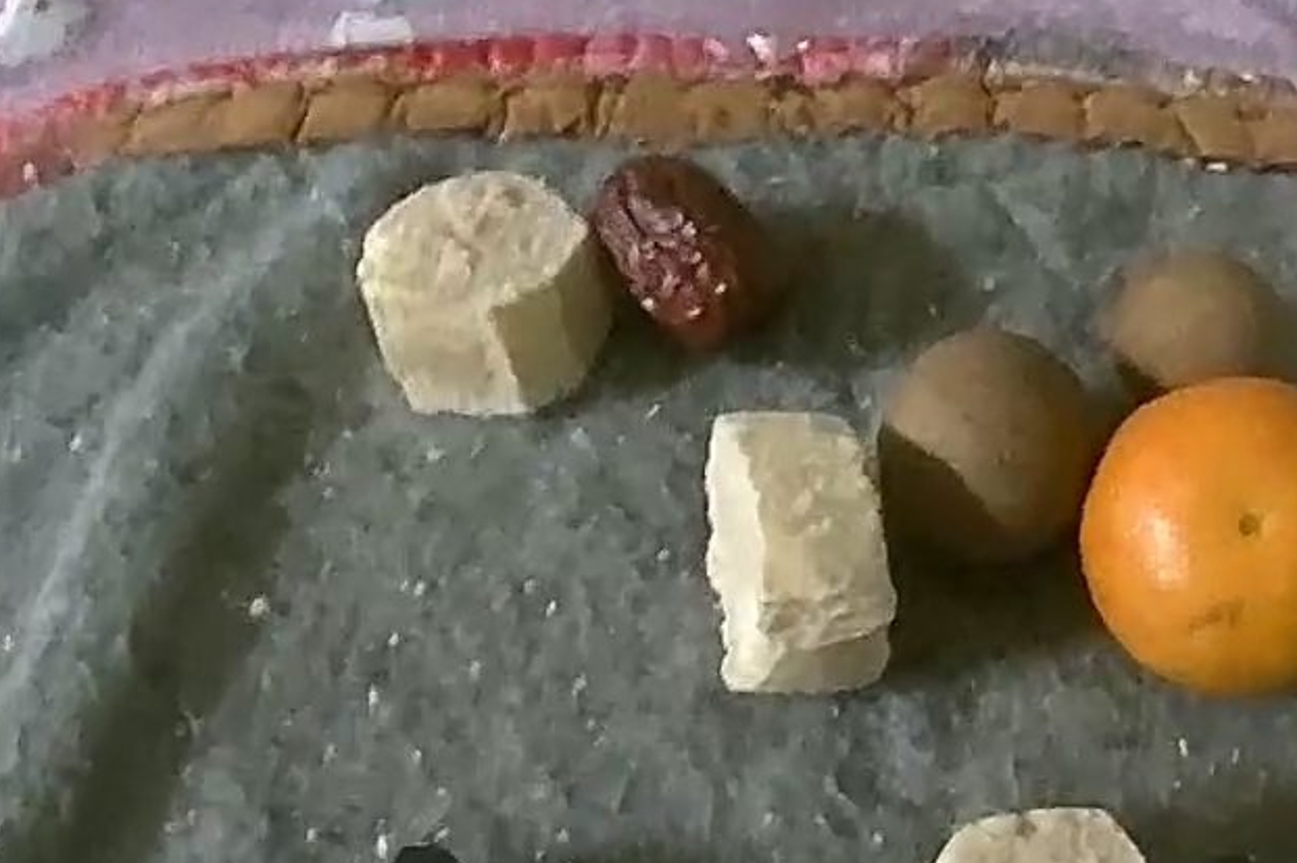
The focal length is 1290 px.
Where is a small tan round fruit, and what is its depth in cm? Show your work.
Location: (995, 436)
Opposite edges: (949, 559), (1023, 338)
Span in pixels = √((1023 - 949)² + (559 - 338)²) = 233 px
Physical span ≈ 2.5 cm
Distance = focal length · physical span / span in pixels = 1290 · 2.5 / 233 = 13.8 cm
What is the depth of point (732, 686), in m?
0.14
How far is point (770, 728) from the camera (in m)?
0.14
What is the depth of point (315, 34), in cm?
19.7
